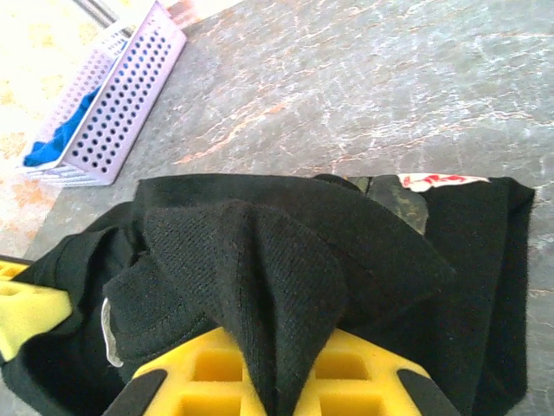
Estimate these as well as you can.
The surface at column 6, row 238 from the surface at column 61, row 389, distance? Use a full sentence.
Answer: Measured in 3D, the distance from the surface at column 6, row 238 to the surface at column 61, row 389 is 23.5 inches.
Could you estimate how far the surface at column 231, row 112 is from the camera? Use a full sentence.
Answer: The surface at column 231, row 112 lies at roughly 16.3 inches from the camera.
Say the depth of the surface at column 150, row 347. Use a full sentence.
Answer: Looking through the camera, the surface at column 150, row 347 is about 4.2 inches away.
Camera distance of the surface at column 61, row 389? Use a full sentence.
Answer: In camera coordinates, the surface at column 61, row 389 has a depth of 7.3 inches.
